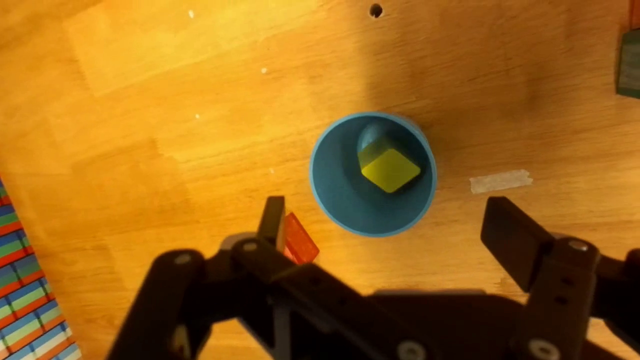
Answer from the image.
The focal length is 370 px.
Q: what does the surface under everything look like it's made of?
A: it looks like it's made of wood.
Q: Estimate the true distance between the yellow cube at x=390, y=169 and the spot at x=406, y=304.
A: Estimated: 168 millimetres.
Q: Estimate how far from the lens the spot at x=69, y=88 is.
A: Roughly 399 millimetres from the viewpoint.
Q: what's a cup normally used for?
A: holding drinks
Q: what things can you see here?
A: there's a round blue cup with a yellow block in it, a red-orange block, a strip of tape, part of something striped, a dark green object at the edge and a black gripper on a wooden surface.
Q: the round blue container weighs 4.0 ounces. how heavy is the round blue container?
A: it weighs 4.0 ounces.
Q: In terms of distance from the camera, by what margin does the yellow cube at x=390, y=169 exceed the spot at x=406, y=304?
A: About 161 millimetres further away.
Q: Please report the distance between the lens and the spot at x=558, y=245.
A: Looks like 117 millimetres.
